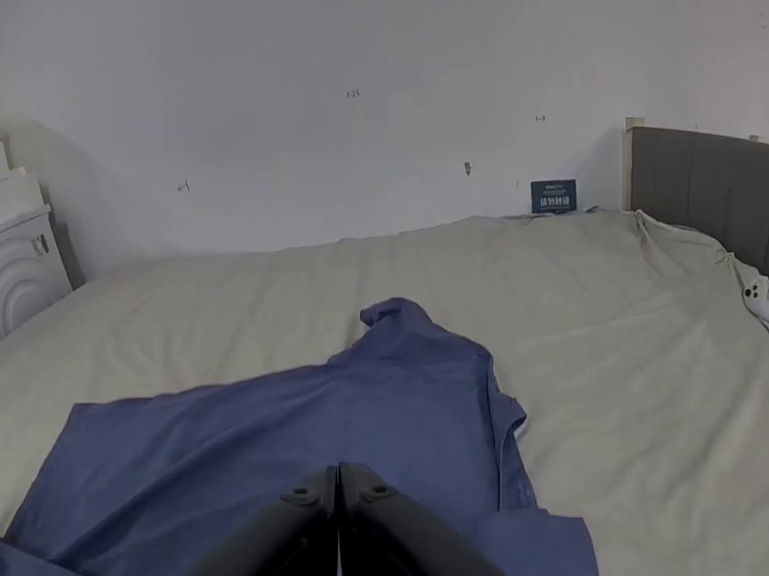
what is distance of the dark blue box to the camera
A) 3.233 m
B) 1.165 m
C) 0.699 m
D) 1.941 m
B) 1.165 m
